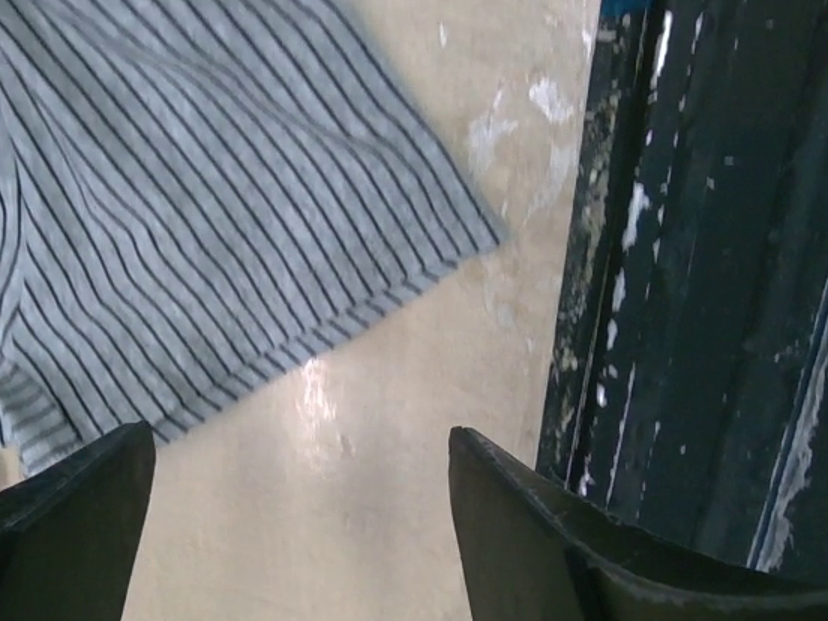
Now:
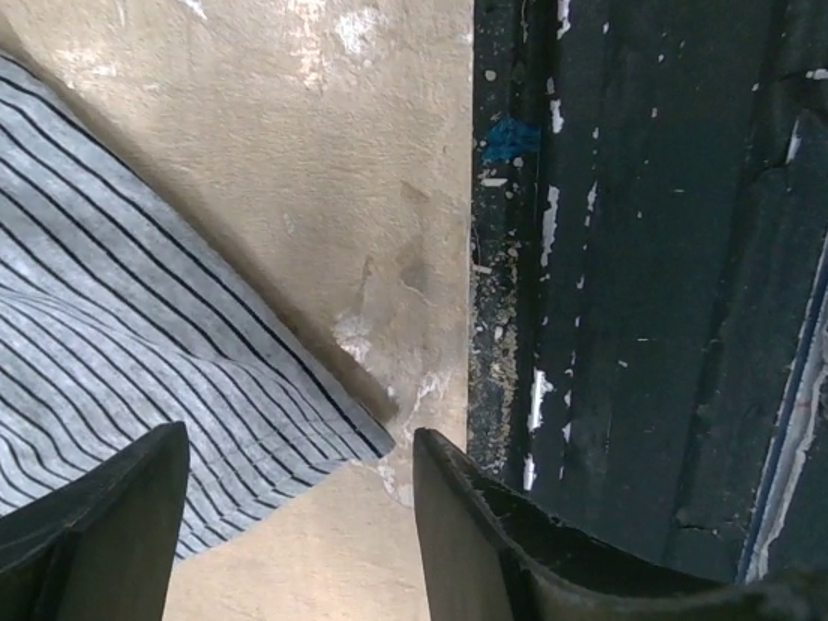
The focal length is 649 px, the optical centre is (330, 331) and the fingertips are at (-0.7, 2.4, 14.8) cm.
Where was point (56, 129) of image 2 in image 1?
out of view
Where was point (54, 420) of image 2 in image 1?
[195, 209]
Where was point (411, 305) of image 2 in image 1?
[534, 121]
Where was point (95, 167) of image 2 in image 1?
out of view
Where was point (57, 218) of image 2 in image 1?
out of view
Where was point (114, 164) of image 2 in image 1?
out of view
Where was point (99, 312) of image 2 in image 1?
[266, 97]
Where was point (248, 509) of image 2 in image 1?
[360, 311]
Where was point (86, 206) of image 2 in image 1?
out of view
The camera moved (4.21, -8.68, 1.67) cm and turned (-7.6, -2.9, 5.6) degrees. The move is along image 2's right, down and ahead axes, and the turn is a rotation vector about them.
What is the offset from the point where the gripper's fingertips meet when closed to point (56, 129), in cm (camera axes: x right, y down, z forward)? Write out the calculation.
Match in image 1: out of view, so can't triangulate
Depth by eye: about 14.7 cm
Right of the camera = (x - centre x) * depth / focal length = (56 - 330) * 14.7 / 649 = -6.2 cm
Down from the camera = (y - centre y) * depth / focal length = (129 - 331) * 14.7 / 649 = -4.6 cm
Offset = (right, down, depth) - fingertips = (-6.2, -4.6, 14.7) - (-0.7, 2.4, 14.8) = (-5.5, -7.0, -0.1) cm
Is that point where the fingertips would close? no
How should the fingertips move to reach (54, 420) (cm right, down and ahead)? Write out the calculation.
Match in image 1: (195, 209)
Lens distortion: small
With the camera's turn undone = (195, 209) rotated by (7.6, 2.9, -5.6) degrees = (209, 132)
Shift in y = 132 - 420 = -288 px
Pixels from centre = 132 - 331 = -199 px
Depth = (focal length * move down - pixels from centre * move ahead) / shift = (649 * (-8.68) - (-199) * 1.67) / (-288) = (-5633.32 - (-332.33)) / (-288) = -5300.99 / (-288) = 18.4 cm
Right of the camera = (x - centre x) * depth / focal length = (54 - 330) * 18.4 / 649 = -7.8 cm
Down from the camera = (y - centre y) * depth / focal length = (420 - 331) * 18.4 / 649 = 2.5 cm
Offset = (right, down, depth) - fingertips = (-7.8, 2.5, 18.4) - (-0.7, 2.4, 14.8) = (-7.1, 0.1, 3.6) cm
Is that point where the fingertips would close? no
